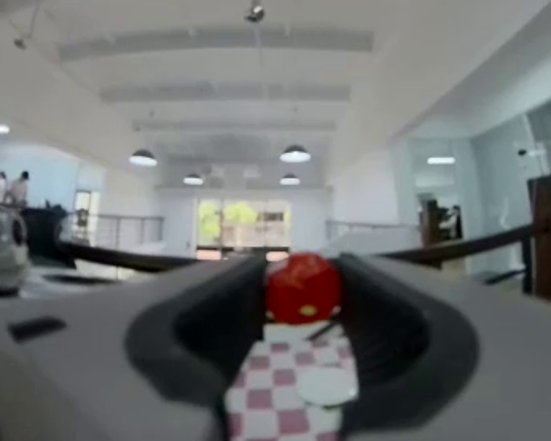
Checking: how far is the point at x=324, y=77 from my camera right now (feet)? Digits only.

12.2

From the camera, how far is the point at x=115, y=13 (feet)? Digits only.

7.2

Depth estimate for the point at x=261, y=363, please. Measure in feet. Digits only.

2.4

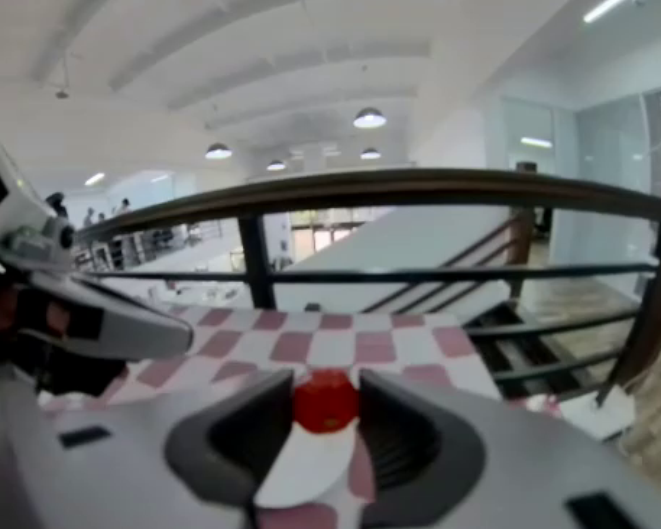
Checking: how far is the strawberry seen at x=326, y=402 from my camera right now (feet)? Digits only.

0.3

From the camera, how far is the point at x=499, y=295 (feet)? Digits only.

5.7

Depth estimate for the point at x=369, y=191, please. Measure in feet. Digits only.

1.4

